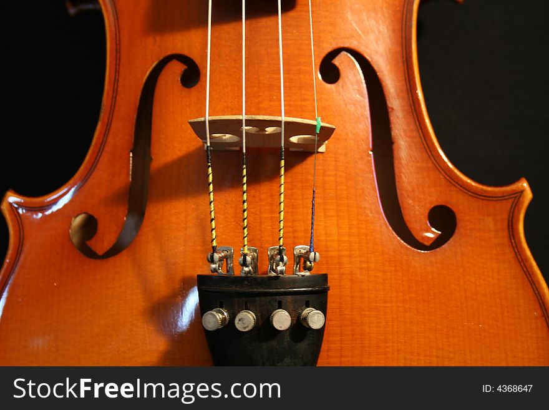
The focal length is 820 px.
Measure how far the f-hole located at (136, 166) and the spot at pixel (506, 337) are from each other.
(1) 24.3 centimeters (2) 89.7 centimeters (3) 12.7 centimeters (4) 46.7 centimeters
(3)
In three-dimensional space, how far apart are the spot at pixel (89, 297) and the spot at pixel (319, 80)?
(1) 9.9 centimeters (2) 6.3 centimeters
(1)
Please tell me the depth of the f-hole located at (136, 166) as seen from the camera.
(1) 26.5 centimeters (2) 49.8 centimeters (3) 175.6 centimeters (4) 93.5 centimeters
(1)
Looking at this photo, what's the depth of the spot at pixel (319, 80)?
(1) 93.9 centimeters (2) 26.1 centimeters (3) 49.5 centimeters
(2)
I want to know how far the spot at pixel (89, 297) is from the camera.
(1) 8.1 centimeters (2) 24.9 centimeters (3) 14.2 centimeters
(2)
